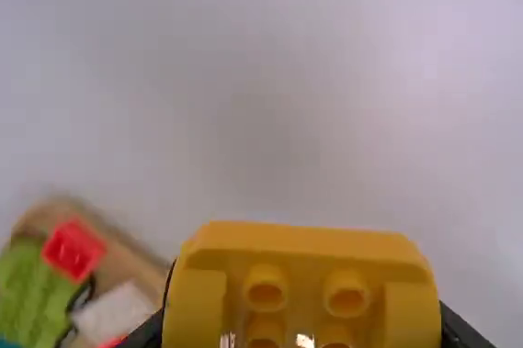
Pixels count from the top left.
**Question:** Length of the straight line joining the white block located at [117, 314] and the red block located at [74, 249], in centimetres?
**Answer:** 6.3 cm

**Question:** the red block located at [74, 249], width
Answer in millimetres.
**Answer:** 36 mm

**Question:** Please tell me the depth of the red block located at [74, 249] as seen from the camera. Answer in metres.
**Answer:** 0.240 m

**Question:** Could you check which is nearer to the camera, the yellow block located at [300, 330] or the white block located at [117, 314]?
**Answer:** the yellow block

